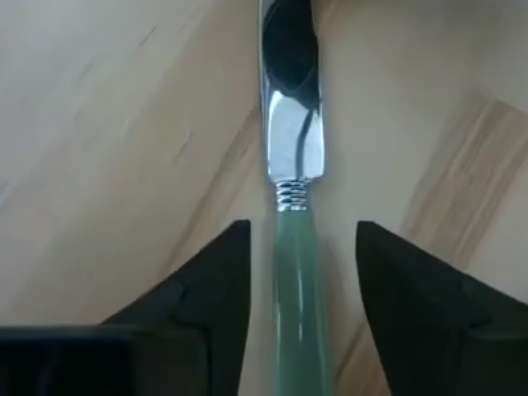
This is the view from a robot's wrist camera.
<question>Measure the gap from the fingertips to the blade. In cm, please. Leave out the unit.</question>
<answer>5.0</answer>
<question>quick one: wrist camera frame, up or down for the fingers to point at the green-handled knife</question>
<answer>up</answer>
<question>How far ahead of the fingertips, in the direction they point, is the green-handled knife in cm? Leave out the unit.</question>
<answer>3.2</answer>
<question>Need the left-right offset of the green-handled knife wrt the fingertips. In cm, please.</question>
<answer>0.2 to the left</answer>
